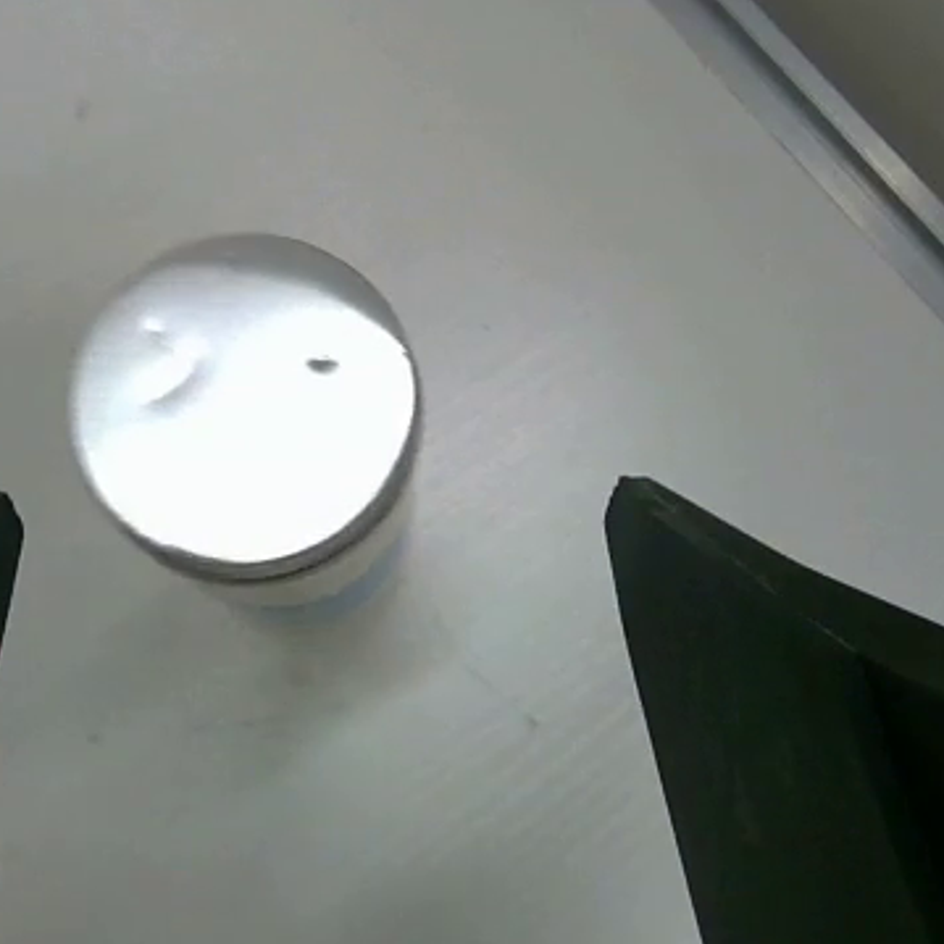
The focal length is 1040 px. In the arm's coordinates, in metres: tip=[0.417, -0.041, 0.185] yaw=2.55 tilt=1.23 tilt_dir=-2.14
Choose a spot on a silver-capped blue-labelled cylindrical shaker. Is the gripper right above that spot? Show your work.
Silver-capped blue-labelled cylindrical shaker: at (243, 385)
Spot straight below the gripper: (320, 530)
Error right in the image: about -0.012 m
Error up in the image: about 0.023 m
Image right, in the arm's axes = (cos(yaw), sin(yaw)) = (cos(2.55), sin(2.55)) = (-0.830, 0.558)
Image up, in the arm's axes = (-sin(yaw), cos(yaw)) = (-0.558, -0.830)
Move = error right * image right + error up * image up = -0.012 * (-0.830, 0.558) + 0.023 * (-0.558, -0.830) = (-0.003, -0.026) m
Target = tip + move = (0.417, -0.041) + (-0.003, -0.026) = (0.414, -0.067) m
Distance to move = sqrt((-0.003)^2 + (-0.026)^2) = 0.026 m
Lined up (within 0.02 m)? 0.026 >= 0.02, so no
